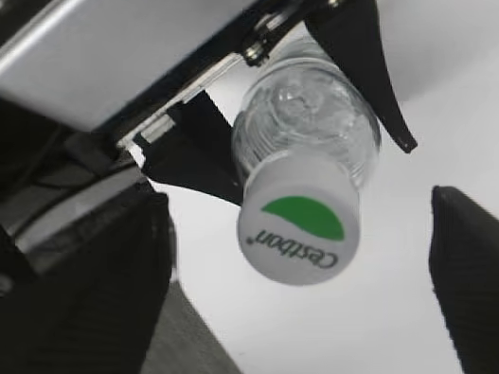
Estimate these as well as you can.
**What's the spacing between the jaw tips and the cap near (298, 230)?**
roughly 1.2 cm

